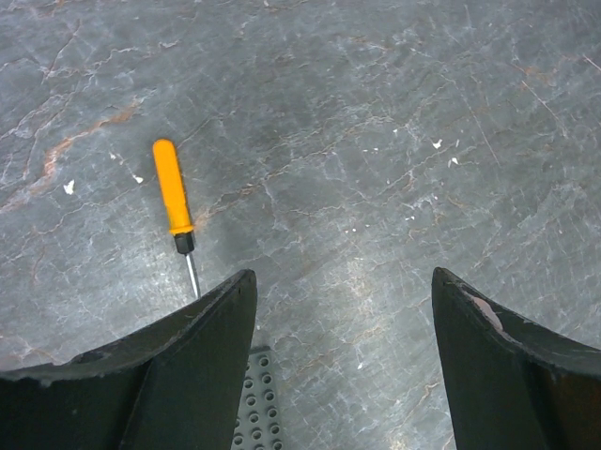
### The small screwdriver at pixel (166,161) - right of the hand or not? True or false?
False

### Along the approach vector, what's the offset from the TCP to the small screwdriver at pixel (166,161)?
16 centimetres

